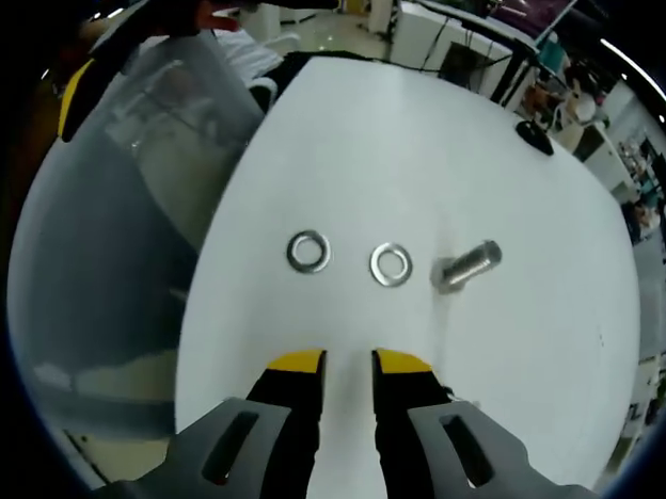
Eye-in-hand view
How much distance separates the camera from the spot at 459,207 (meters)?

about 0.202 m

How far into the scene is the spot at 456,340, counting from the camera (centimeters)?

about 15.7 cm

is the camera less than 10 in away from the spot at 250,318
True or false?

true

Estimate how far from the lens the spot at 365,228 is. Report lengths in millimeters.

about 190 mm

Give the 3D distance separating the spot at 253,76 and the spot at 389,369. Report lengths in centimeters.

about 76.0 cm

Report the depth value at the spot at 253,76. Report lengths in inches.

about 19.8 in

